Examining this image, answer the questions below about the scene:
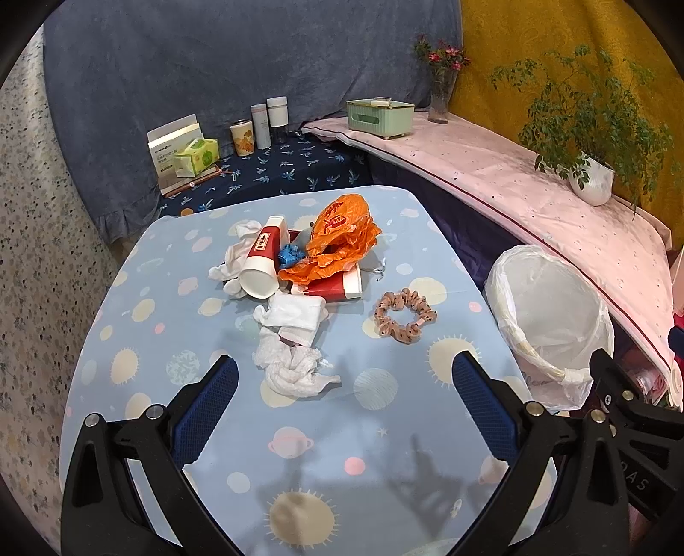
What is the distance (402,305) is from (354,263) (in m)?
0.082

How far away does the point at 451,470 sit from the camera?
187 millimetres

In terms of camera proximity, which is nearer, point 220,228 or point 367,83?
point 220,228

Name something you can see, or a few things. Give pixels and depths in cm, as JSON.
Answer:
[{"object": "scrunchie", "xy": [404, 317], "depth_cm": 32.1}, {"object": "crumpled tissue", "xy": [293, 370], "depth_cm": 25.6}, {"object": "bin", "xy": [552, 325], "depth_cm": 40.5}, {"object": "orange bag", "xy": [340, 238], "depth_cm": 31.3}, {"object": "table", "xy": [163, 351], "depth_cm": 29.0}, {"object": "folded tissue", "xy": [297, 312], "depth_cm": 27.7}]

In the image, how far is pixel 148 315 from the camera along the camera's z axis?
0.336 metres

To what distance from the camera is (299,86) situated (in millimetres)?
860

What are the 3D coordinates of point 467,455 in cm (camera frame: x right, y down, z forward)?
(12.4, 17.6, 19.5)

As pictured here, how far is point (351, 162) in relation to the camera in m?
0.839

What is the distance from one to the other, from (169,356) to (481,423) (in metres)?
0.356

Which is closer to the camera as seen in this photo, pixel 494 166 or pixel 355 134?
pixel 494 166

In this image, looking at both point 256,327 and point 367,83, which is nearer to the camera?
point 256,327

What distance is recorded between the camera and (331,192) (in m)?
0.561

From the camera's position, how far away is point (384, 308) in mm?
315

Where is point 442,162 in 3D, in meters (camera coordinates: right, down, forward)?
(0.246, -0.285, 0.574)

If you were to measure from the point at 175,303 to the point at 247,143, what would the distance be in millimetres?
768

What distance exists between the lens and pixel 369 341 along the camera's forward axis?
0.987ft

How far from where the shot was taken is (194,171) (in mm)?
690

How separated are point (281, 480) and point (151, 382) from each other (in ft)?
0.687
